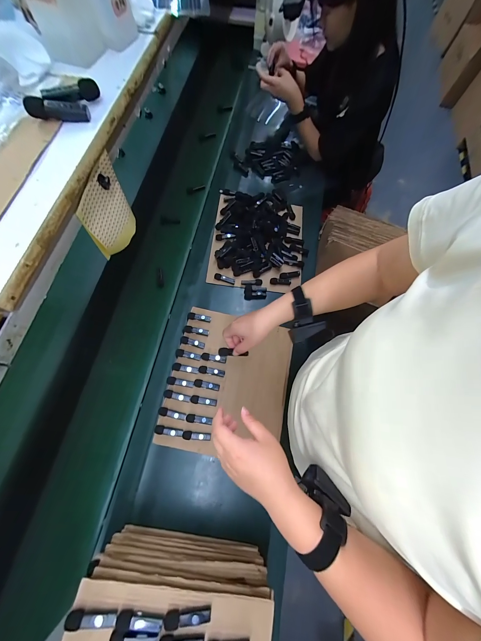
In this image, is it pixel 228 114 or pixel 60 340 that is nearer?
pixel 60 340

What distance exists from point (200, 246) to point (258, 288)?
0.25 meters

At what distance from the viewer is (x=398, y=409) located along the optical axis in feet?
0.70

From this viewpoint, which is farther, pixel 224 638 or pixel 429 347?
pixel 224 638

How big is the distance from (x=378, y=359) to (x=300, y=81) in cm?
112.5

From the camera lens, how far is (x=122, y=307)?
0.73m

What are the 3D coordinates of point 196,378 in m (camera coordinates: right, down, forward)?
(-0.111, 0.146, 0.598)

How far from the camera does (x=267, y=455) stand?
30.7cm

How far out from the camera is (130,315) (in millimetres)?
743

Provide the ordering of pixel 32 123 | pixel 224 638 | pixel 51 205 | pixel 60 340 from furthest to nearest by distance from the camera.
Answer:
1. pixel 60 340
2. pixel 224 638
3. pixel 32 123
4. pixel 51 205

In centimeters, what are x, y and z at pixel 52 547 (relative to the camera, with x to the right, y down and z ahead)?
(-36.9, 44.6, 46.7)

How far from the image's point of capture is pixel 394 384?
0.22m

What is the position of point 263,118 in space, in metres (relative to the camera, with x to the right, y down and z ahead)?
(0.097, -0.839, 0.986)

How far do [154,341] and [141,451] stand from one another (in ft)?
1.06

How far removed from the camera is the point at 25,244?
22.6cm

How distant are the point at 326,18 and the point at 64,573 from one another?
1.32 m

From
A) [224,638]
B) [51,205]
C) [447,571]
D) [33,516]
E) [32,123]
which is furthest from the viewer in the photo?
[33,516]

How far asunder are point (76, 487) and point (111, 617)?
0.30 m

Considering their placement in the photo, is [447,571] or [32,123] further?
[32,123]

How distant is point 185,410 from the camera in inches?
22.55

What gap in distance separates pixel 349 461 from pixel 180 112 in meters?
1.16

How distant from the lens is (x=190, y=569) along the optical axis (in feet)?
1.36

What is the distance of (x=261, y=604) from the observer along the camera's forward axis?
1.237 ft
